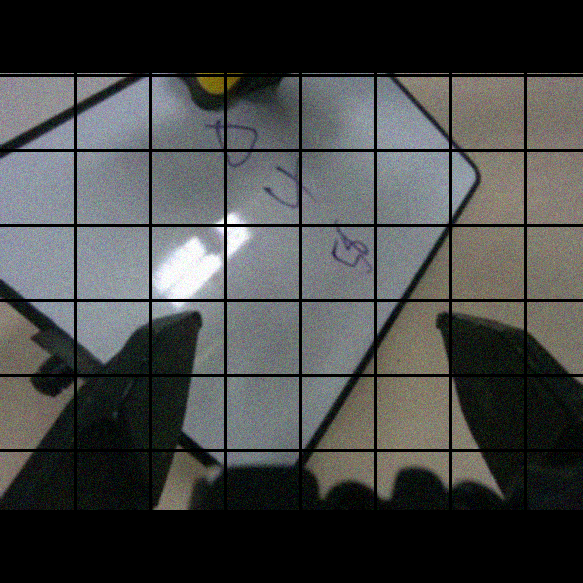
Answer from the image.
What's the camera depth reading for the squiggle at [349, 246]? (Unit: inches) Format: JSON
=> {"estimate_in": 7.6}
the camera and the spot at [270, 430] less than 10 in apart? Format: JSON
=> {"estimate": true}
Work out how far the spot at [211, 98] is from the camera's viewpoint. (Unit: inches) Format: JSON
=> {"estimate_in": 6.9}
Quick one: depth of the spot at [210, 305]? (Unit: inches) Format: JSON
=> {"estimate_in": 6.1}
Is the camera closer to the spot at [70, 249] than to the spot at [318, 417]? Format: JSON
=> {"estimate": true}
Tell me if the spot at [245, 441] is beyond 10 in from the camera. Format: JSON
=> {"estimate": false}
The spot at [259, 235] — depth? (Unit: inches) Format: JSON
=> {"estimate_in": 6.8}
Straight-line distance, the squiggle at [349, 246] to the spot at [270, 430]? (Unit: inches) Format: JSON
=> {"estimate_in": 4.0}
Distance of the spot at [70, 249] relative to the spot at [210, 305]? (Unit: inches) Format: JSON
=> {"estimate_in": 2.3}
